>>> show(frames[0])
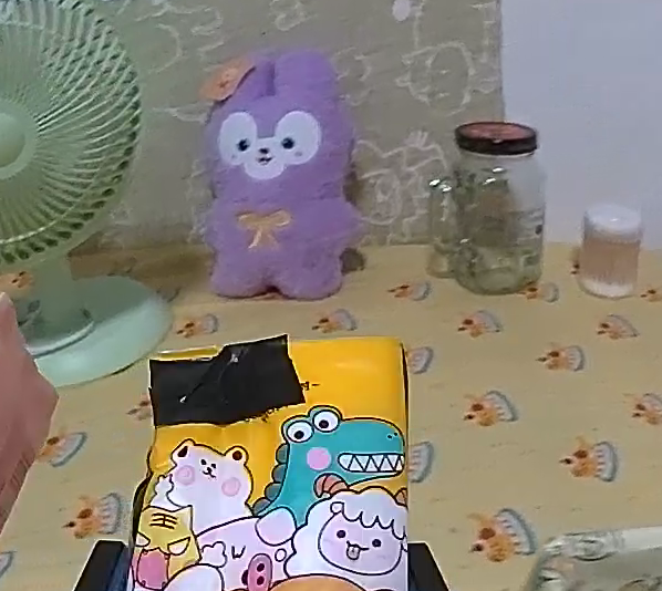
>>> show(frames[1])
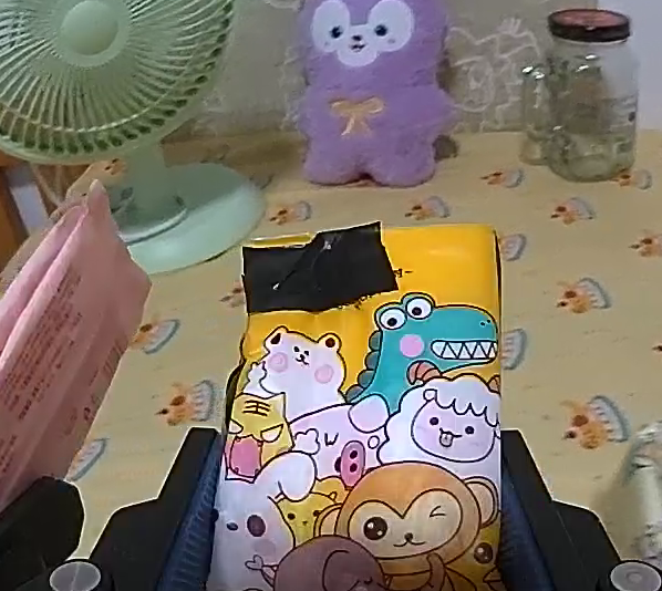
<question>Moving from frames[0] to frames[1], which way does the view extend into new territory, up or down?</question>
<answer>down</answer>
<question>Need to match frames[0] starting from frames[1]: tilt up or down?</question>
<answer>up</answer>
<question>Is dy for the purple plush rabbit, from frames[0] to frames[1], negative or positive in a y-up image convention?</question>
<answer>positive</answer>
